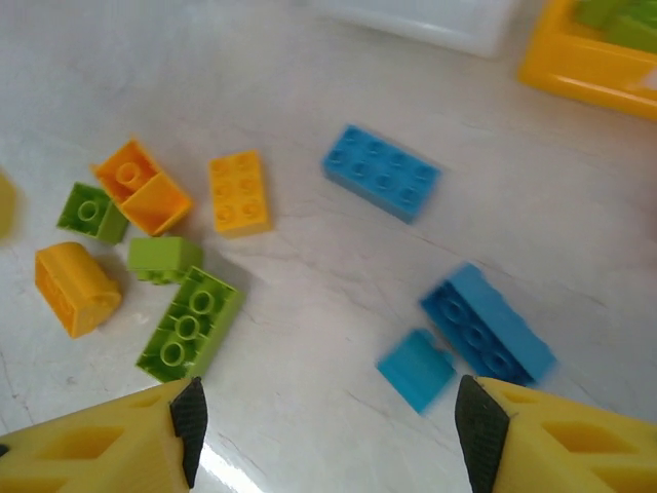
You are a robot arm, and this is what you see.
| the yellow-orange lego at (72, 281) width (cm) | 3.8 |
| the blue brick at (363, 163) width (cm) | 3.5 |
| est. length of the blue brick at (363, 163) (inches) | 2.5 |
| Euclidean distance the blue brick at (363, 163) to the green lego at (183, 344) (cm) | 14.4 |
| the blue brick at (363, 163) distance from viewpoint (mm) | 233 |
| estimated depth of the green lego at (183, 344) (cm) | 22.3 |
